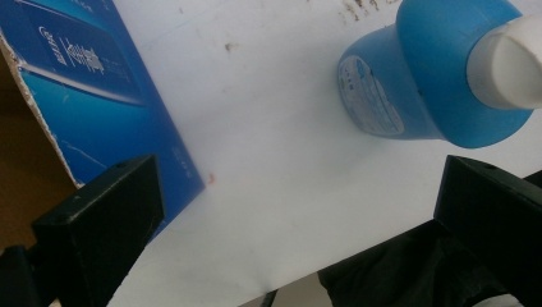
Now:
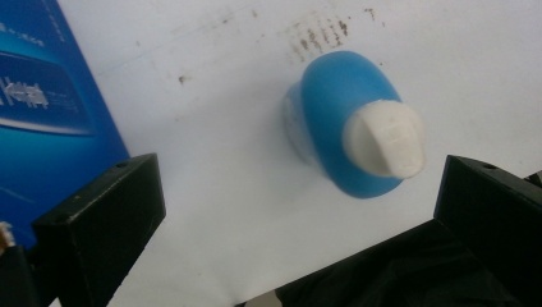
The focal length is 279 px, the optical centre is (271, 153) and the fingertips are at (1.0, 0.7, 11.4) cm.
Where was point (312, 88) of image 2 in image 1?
[415, 22]
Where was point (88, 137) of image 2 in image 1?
[141, 107]
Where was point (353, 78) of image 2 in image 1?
[474, 1]
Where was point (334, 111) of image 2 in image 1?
[450, 43]
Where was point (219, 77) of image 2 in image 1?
[267, 42]
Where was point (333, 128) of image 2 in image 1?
[450, 63]
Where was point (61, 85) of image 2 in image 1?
[113, 53]
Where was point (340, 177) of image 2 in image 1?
[451, 125]
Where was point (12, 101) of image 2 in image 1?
[74, 63]
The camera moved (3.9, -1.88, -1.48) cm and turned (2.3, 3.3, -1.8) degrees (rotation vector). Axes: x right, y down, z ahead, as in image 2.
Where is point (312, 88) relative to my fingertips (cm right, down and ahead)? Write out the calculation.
Same point in image 1: (415, 22)
Lens distortion: small
Corrected for the turn = (415, 22) rotated by (-2.3, -3.3, 1.8) degrees = (397, 43)
Disparity in x = 397 - 312 = 85 px
Pixels from centre = 397 - 271 = 126 px
Depth = (focal length * move right - pixels from centre * move ahead) / disparity = (279 * 3.9 - 126 * (-1.48)) / 85 = (1088.1 - (-186.48)) / 85 = 1274.58 / 85 = 15.0 cm
Right of the camera = (x - centre x) * depth / focal length = (312 - 271) * 15.0 / 279 = 2.2 cm
Down from the camera = (y - centre y) * depth / focal length = (88 - 153) * 15.0 / 279 = -3.5 cm
From the fingertips = (right, down, depth) - fingertips = (2.2, -3.5, 15.0) - (1.0, 0.7, 11.4) = (1.2, -4.2, 3.6) cm
Would the fingertips close on that exact spot? no
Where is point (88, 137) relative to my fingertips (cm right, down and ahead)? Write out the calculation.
Same point in image 1: (141, 107)
Lens distortion: small
Corrected for the turn = (141, 107) rotated by (-2.3, -3.3, 1.8) degrees = (123, 113)
Disparity in x = 123 - 88 = 35 px
Pixels from centre = 123 - 271 = -148 px
Depth = (focal length * move right - pixels from centre * move ahead) / disparity = (279 * 3.9 - (-148) * (-1.48)) / 35 = (1088.1 - 219.04) / 35 = 869.06 / 35 = 24.8 cm
Right of the camera: about -16.4 cm
Down from the camera: about -1.5 cm
From the fingertips = (right, down, depth) - fingertips = (-16.4, -1.5, 24.8) - (1.0, 0.7, 11.4) = (-17.4, -2.2, 13.4) cm
Would the fingertips close on that exact spot? no
